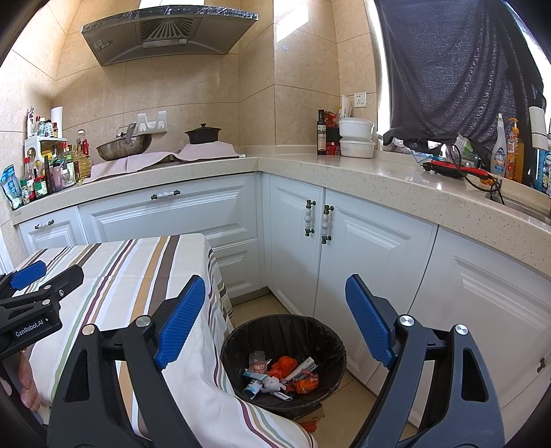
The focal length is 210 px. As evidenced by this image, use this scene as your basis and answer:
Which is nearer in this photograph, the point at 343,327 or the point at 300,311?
the point at 343,327

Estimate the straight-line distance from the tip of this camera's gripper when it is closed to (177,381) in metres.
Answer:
0.196

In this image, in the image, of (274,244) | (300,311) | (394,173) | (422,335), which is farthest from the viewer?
(274,244)

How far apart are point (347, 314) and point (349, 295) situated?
573mm

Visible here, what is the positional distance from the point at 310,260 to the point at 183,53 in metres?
1.442

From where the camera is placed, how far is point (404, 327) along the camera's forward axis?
70 millimetres

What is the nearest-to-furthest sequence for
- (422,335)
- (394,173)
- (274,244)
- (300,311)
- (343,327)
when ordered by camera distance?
(422,335)
(394,173)
(343,327)
(300,311)
(274,244)

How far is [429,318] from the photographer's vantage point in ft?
1.147

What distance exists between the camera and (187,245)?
518 mm

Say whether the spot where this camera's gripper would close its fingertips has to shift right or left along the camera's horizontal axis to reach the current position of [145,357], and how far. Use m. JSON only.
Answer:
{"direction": "left", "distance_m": 0.048}

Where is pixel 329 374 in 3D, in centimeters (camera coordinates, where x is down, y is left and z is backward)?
(34.8, -12.2, -38.4)

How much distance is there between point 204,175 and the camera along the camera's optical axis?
2.577 feet

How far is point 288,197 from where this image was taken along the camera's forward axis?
77.7 cm

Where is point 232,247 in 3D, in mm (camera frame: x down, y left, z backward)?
(116, 203, -974)

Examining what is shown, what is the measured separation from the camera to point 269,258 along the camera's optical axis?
3.408 ft

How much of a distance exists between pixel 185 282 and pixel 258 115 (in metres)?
1.000

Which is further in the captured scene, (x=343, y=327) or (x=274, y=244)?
(x=274, y=244)

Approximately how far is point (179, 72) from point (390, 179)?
137.4 cm

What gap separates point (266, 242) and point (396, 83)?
110.0 cm

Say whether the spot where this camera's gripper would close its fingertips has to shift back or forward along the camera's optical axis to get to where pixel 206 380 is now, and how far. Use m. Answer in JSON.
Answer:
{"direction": "forward", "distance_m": 0.060}

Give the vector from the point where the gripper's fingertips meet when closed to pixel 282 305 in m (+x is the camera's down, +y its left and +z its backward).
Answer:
(0.418, -0.036, -0.978)

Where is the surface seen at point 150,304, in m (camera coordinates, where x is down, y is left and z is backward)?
(0.141, 0.217, -0.300)

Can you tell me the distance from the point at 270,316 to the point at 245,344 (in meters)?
0.099

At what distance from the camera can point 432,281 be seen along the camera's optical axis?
0.345m

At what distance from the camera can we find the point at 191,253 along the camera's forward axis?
47.6 centimetres

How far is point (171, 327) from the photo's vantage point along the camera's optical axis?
0.077m

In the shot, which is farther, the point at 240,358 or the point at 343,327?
the point at 343,327
